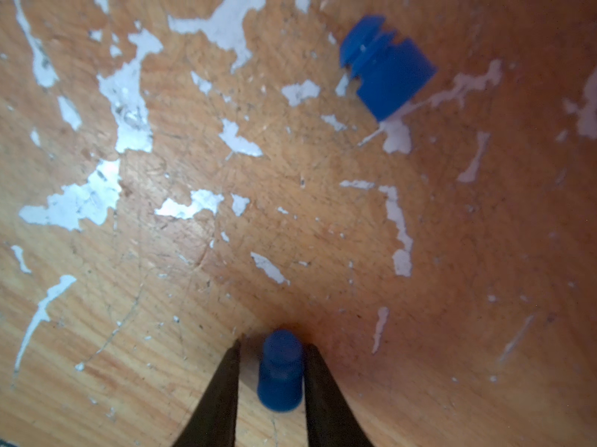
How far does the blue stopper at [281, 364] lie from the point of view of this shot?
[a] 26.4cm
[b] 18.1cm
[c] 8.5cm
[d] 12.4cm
[c]
